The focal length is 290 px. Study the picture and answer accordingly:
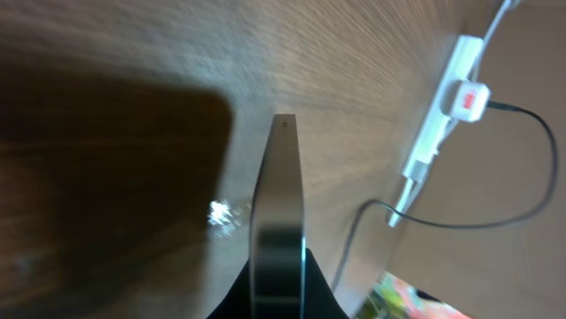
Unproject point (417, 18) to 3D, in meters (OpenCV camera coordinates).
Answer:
(0.100, -0.105, 0.214)

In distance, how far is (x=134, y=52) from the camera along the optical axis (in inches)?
2.61

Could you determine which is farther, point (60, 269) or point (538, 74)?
point (538, 74)

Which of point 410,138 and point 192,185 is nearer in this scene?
point 192,185

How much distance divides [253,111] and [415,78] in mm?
227

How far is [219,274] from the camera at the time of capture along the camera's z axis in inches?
5.15

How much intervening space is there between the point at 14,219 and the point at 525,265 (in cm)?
89.7

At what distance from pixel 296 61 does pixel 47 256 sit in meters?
0.100

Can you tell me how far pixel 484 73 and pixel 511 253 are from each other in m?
0.430

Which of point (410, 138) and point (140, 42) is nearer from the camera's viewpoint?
point (140, 42)

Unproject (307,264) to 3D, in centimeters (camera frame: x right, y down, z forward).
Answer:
(0.7, 2.9, 7.9)

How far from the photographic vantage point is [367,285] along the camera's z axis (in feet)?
2.064

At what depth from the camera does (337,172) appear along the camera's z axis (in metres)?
0.202

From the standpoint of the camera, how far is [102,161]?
6.9 cm

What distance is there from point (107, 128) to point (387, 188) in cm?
35.6

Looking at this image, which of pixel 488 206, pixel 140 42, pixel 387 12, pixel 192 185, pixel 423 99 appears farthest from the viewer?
pixel 488 206

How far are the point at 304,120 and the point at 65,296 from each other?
10.8cm

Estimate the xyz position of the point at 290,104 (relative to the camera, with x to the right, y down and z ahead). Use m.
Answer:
(0.003, -0.023, 0.124)

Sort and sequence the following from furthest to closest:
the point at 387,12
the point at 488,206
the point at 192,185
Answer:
the point at 488,206 > the point at 387,12 > the point at 192,185

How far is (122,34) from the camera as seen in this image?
2.47 inches

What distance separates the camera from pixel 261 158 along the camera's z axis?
0.122 m

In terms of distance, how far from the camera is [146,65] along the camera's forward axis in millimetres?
70

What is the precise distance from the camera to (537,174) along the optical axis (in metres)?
0.632
